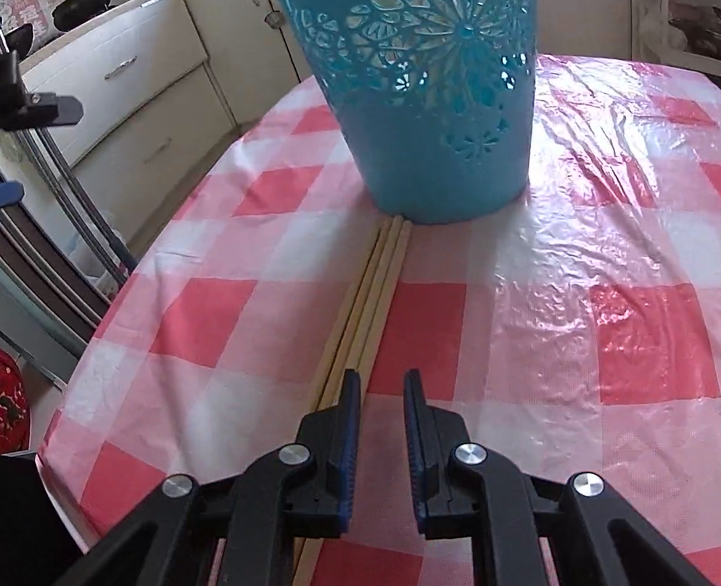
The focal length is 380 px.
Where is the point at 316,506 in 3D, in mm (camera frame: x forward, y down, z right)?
(68, 43, -10)

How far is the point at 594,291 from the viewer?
0.141 meters

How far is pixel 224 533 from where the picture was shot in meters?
0.066

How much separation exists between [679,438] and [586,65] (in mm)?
375

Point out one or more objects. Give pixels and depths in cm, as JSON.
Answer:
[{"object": "blue basket", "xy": [419, 61], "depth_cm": 12.5}]

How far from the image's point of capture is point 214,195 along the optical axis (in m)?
0.284

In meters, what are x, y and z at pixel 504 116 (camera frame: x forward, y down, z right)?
(0.148, -0.079, 0.063)

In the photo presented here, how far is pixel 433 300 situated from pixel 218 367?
10.6 centimetres

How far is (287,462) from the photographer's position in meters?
0.077

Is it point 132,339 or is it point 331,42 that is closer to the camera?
point 331,42

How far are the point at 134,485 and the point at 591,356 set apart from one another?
0.665 ft

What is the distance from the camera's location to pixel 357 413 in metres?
0.102

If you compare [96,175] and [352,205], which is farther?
[96,175]

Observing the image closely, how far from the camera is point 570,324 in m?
0.135

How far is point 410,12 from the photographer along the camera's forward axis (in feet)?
0.355

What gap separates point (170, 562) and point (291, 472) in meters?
0.033

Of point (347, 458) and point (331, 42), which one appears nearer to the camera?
point (347, 458)

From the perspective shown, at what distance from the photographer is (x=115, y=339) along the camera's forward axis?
20.5cm
